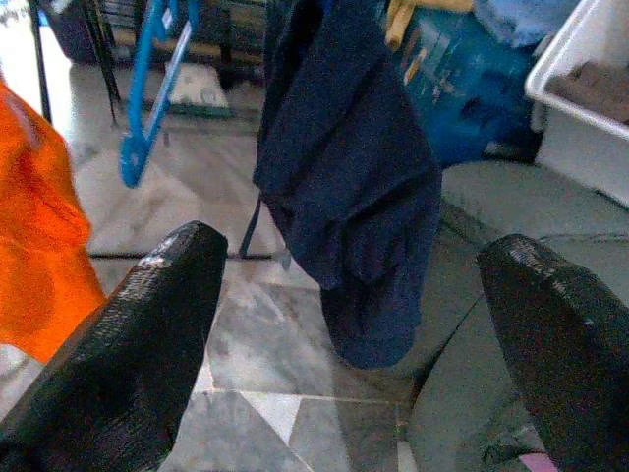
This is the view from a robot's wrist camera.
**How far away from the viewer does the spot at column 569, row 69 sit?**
609 mm.

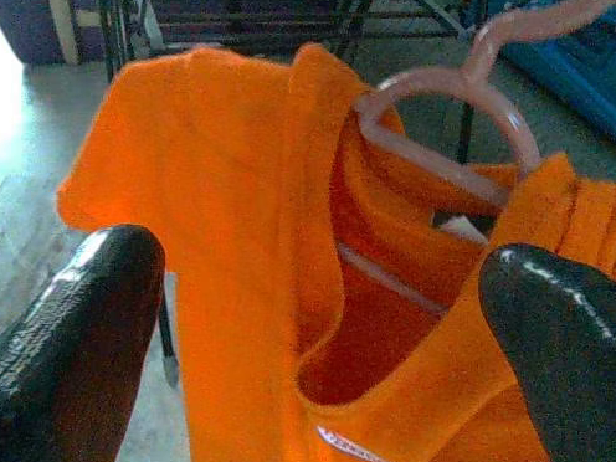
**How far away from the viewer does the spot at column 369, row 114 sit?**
190 mm.

